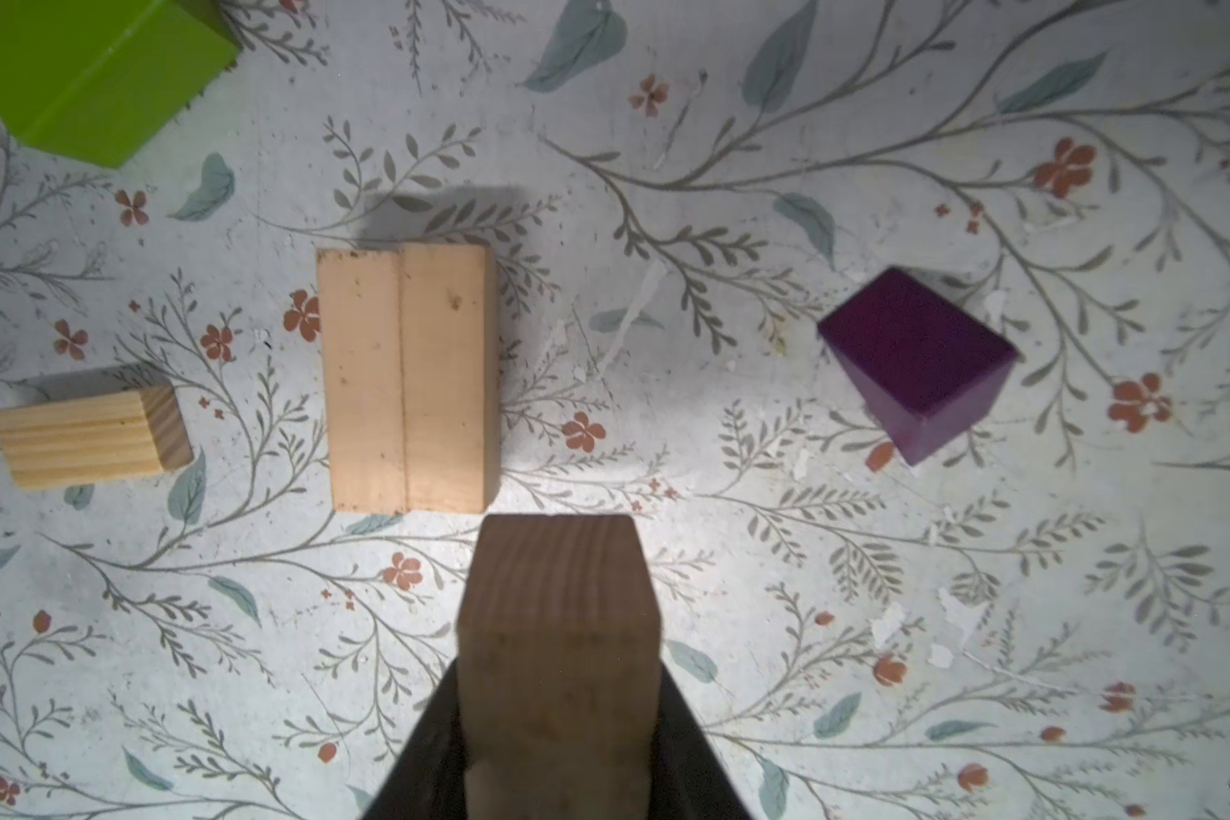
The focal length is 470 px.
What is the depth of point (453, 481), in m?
0.145
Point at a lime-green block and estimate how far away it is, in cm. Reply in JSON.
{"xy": [84, 72], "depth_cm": 13.0}
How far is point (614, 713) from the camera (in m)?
0.070
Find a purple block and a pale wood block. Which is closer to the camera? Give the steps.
Purple block: pixel (925, 362), depth ≈ 13.5 cm
Pale wood block: pixel (116, 436), depth ≈ 16.7 cm
Depths: 13.5 < 16.7
Closer: purple block
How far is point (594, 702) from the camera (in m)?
0.069
